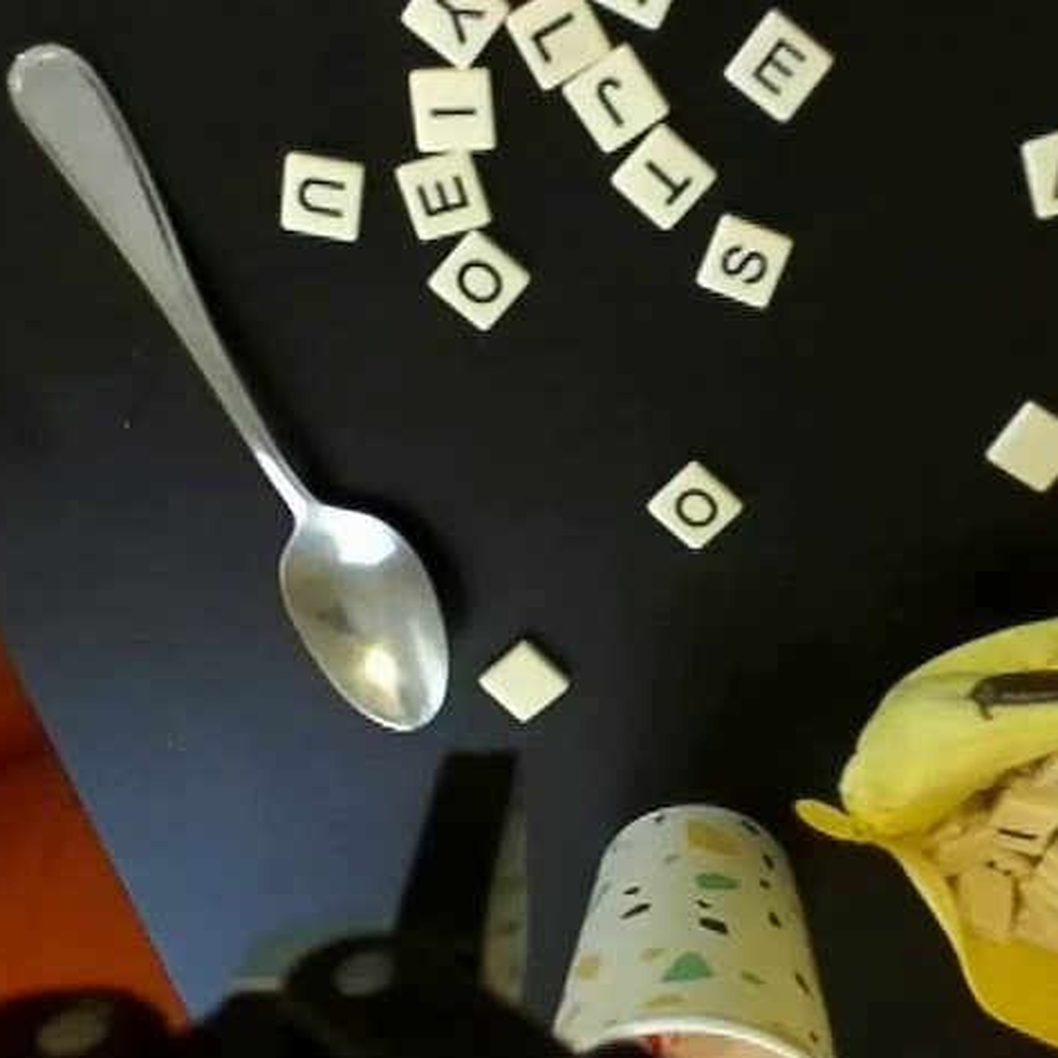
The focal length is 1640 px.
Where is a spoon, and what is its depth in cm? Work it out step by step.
Location: (357, 586)
Edges: (64, 48), (425, 722)
Span in the image = √((425 − 64)² + (722 − 48)²) = 765 px
Physical span ≈ 19.8 cm
Depth = focal length × physical span / span in the image = 1640 × 19.8 / 765 = 42.4 cm
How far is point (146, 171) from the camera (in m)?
0.407
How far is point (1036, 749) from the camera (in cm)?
41.2
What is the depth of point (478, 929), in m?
0.126
